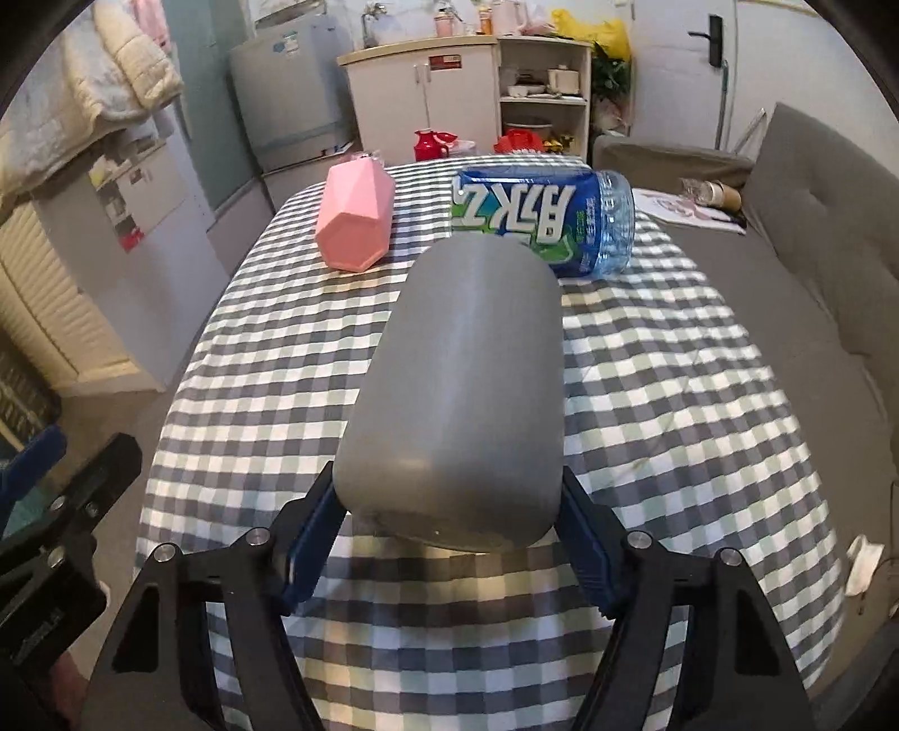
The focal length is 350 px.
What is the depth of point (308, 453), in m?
0.155
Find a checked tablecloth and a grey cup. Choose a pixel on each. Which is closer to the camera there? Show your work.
Checked tablecloth: at (675, 394), depth ~ 15.0 cm
Grey cup: at (461, 388), depth ~ 8.9 cm
Compare the depths: 8.9 < 15.0
Closer: grey cup
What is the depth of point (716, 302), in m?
0.191
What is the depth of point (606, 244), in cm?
17.5
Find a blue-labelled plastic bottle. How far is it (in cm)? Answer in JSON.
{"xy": [545, 222], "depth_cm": 17.8}
